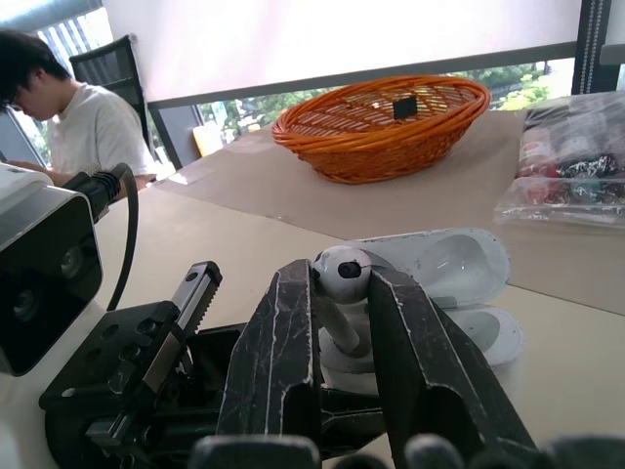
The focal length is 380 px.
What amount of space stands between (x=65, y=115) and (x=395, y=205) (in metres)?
1.15

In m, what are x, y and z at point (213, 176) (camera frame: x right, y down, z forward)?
(-0.167, -0.098, 0.630)

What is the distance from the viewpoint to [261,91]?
3.470 ft

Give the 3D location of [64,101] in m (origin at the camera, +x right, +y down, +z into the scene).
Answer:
(-0.749, -0.404, 1.132)

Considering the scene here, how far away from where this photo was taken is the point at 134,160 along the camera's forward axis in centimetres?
117.6

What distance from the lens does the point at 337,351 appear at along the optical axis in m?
0.11

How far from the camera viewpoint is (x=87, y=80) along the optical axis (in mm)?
1332

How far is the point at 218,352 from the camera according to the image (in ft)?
0.46

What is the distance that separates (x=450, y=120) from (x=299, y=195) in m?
0.20

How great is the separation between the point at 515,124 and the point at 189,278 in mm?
497

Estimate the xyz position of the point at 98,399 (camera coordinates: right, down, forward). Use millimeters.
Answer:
(-61, 46, 106)

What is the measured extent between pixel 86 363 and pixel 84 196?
51 millimetres

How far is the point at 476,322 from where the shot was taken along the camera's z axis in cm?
9.9

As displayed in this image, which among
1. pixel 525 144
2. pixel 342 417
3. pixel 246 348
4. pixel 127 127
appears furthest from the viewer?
pixel 127 127

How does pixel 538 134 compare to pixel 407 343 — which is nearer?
pixel 407 343

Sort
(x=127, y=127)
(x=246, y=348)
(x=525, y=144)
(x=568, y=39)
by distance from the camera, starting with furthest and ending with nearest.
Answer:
(x=127, y=127), (x=568, y=39), (x=525, y=144), (x=246, y=348)

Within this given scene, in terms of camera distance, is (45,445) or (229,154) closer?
(45,445)

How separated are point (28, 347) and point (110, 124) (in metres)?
1.22

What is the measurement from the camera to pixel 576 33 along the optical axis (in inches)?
24.88

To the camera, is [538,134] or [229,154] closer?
[538,134]

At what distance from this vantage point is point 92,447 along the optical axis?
0.11 meters

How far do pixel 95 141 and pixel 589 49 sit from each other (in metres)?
1.21

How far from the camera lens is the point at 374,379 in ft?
0.32
